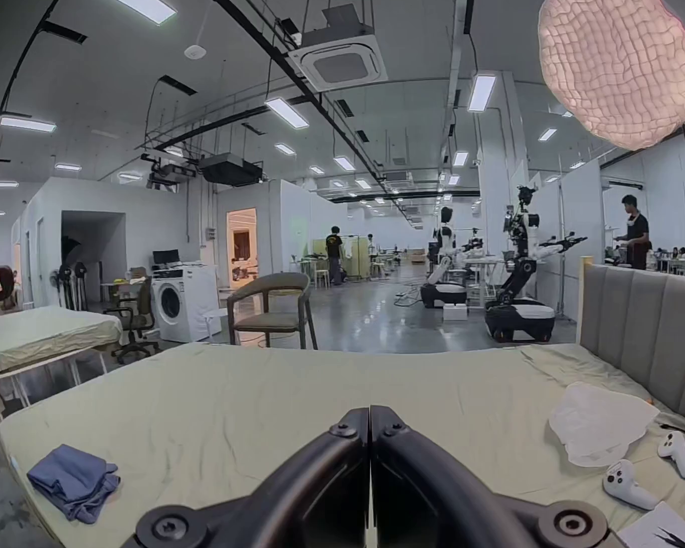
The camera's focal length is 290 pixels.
Prompt: Compute the depth of the spot at column 310, row 217 in camera coordinates.
Response: 8.53m

Prompt: Find the depth of the spot at column 312, row 100.
Response: 4.46m

Prompt: What's the distance from my viewpoint to the spot at column 515, row 99?
Response: 5.00m

Prompt: Compute the norm of the vector from the spot at column 175, row 168 to the spot at column 409, row 173.
Response: 6.77m

